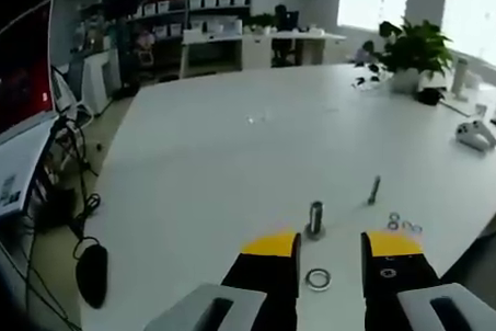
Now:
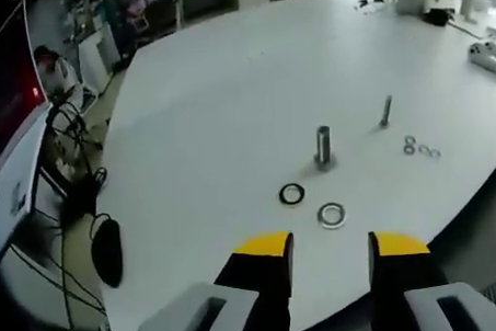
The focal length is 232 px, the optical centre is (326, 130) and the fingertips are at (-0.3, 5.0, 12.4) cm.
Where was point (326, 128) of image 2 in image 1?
[320, 204]
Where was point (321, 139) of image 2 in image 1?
[314, 212]
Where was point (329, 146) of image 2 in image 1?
[320, 218]
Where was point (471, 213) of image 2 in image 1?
[450, 280]
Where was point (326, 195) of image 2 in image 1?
[314, 261]
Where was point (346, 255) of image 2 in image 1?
[333, 313]
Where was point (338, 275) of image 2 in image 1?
[327, 328]
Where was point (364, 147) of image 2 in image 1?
[351, 221]
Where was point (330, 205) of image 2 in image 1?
[317, 270]
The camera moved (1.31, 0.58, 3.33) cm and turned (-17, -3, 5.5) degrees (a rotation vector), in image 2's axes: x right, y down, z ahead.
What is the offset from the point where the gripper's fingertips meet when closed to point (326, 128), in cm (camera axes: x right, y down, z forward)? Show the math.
Match in image 1: (320, 204)
Lens distortion: too large to triangulate
Estimated depth ≈ 29.5 cm
Right of the camera = (x − centre x) × depth ÷ focal length = (326 − 326) × 29.5 ÷ 232 = 0.0 cm
Down from the camera = (y − centre y) × depth ÷ focal length = (128 − 130) × 29.5 ÷ 232 = -0.3 cm
From the fingertips = (right, down, depth) − fingertips = (0.0, -0.3, 29.5) − (-0.3, 5.0, 12.4) = (0.3, -5.3, 17.1) cm
Is that point where the fingertips would close? no
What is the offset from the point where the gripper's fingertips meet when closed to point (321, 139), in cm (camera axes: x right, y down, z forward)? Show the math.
Match in image 1: (314, 212)
Lens distortion: small
Without the rotation = (314, 212) rotated by (17, 3, -5.5) degrees = (331, 140)
Shift in x = 331 − 321 = 10 px
Pixels from centre = 331 − 326 = 5 px
Depth = (focal length × move right − pixels from centre × move ahead) ÷ shift = (232 × 1.31 − 5 × 3.33) ÷ 10 = (303.92 − 16.65) ÷ 10 = 287.27 ÷ 10 = 28.7 cm
Right of the camera = (x − centre x) × depth ÷ focal length = (321 − 326) × 28.7 ÷ 232 = -0.6 cm
Down from the camera = (y − centre y) × depth ÷ focal length = (139 − 130) × 28.7 ÷ 232 = 1.1 cm
From the fingertips = (right, down, depth) − fingertips = (-0.6, 1.1, 28.7) − (-0.3, 5.0, 12.4) = (-0.3, -3.9, 16.3) cm
Is that point where the fingertips would close? no
